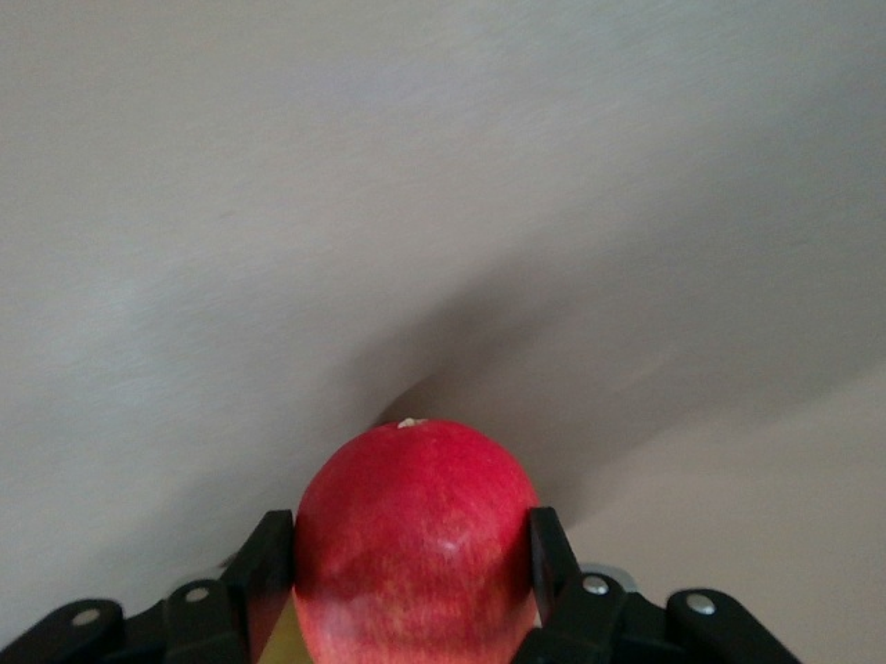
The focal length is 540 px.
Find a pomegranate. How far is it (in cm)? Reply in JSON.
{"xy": [413, 574], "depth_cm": 12.5}
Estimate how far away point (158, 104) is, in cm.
17.0
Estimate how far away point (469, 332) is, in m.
0.188
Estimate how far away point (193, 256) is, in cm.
18.3
